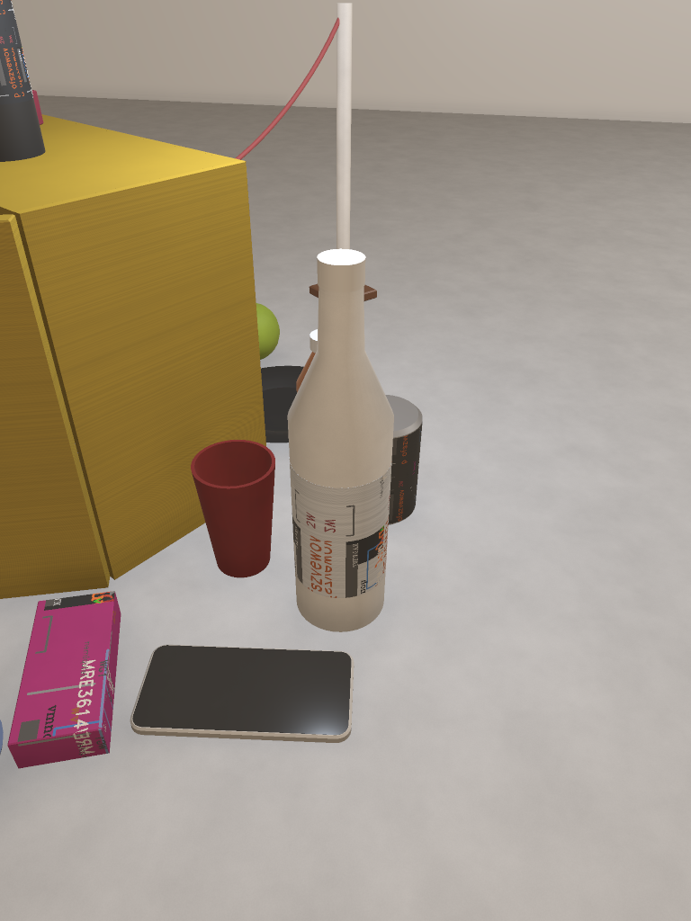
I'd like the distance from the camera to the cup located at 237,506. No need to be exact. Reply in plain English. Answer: The cup located at 237,506 sits about 567 mm away.
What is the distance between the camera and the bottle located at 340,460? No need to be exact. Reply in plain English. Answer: About 474 mm from the camera.
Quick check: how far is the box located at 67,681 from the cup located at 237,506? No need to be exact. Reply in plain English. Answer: Just about 177 mm.
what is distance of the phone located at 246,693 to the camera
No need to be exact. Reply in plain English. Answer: The phone located at 246,693 sits about 516 mm away.
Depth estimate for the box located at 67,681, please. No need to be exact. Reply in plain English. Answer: Roughly 499 mm.
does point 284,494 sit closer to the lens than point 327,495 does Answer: no
